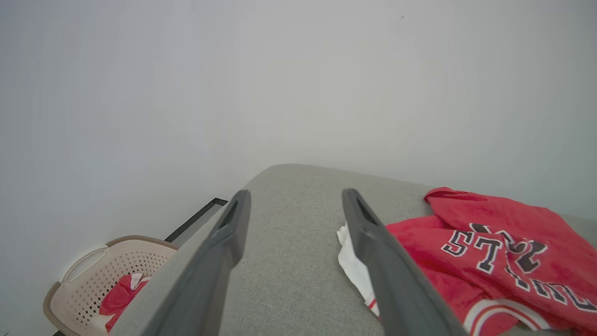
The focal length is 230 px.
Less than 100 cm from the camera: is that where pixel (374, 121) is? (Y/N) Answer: Y
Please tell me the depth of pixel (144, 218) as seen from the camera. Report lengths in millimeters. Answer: about 678 mm
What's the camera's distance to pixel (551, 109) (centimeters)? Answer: about 48.8 cm
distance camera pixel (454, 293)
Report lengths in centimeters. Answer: about 23.0 cm
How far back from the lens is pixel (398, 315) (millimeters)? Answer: about 56 mm
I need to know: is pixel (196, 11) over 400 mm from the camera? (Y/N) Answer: Y
